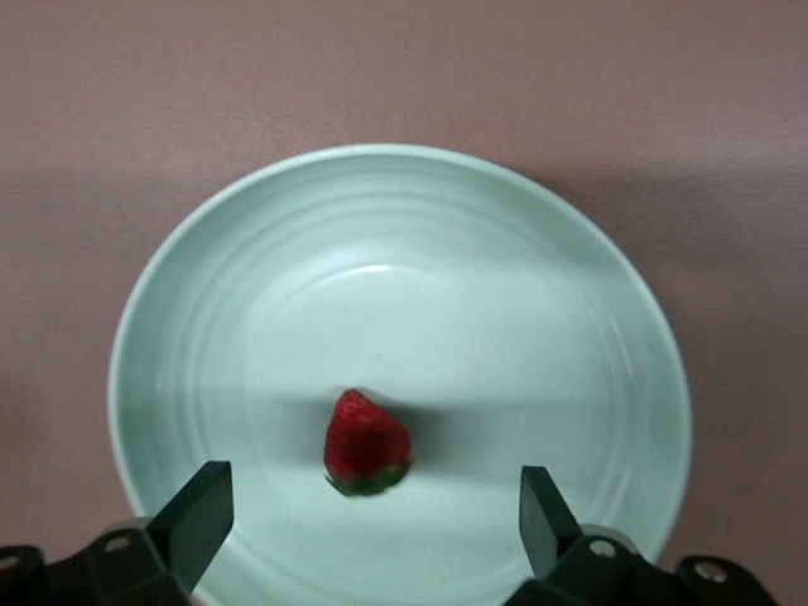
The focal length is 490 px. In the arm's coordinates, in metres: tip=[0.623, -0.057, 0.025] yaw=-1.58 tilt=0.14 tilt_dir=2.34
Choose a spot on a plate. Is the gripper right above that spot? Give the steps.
Plate: at (417, 277)
Spot straight below the gripper: (379, 486)
Error right in the image: about 0.012 m
Error up in the image: about 0.069 m
Image right, in the arm's axes = (cos(yaw), sin(yaw)) = (cos(-1.58), sin(-1.58)) = (-0.009, -1.000)
Image up, in the arm's axes = (-sin(yaw), cos(yaw)) = (1.000, -0.009)
Move = error right * image right + error up * image up = 0.012 * (-0.009, -1.000) + 0.069 * (1.000, -0.009) = (0.069, -0.013) m
New position = tip + move = (0.623, -0.057) + (0.069, -0.013) = (0.692, -0.070) m
Length of the move = sqrt(0.069^2 + (-0.013)^2) = 0.070 m
Lined up (within 0.02 m)? 0.070 >= 0.02, so no
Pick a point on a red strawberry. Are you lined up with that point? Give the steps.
Red strawberry: at (366, 457)
Spot straight below the gripper: (379, 486)
Error right in the image: about -0.004 m
Error up in the image: about 0.010 m
Image right, in the arm's axes = (cos(yaw), sin(yaw)) = (cos(-1.58), sin(-1.58)) = (-0.009, -1.000)
Image up, in the arm's axes = (-sin(yaw), cos(yaw)) = (1.000, -0.009)
Move = error right * image right + error up * image up = -0.004 * (-0.009, -1.000) + 0.010 * (1.000, -0.009) = (0.010, 0.004) m
New position = tip + move = (0.623, -0.057) + (0.010, 0.004) = (0.633, -0.053) m
Length of the move = sqrt(0.010^2 + 0.004^2) = 0.011 m
Lined up (within 0.02 m)? 0.011 < 0.02, so yes
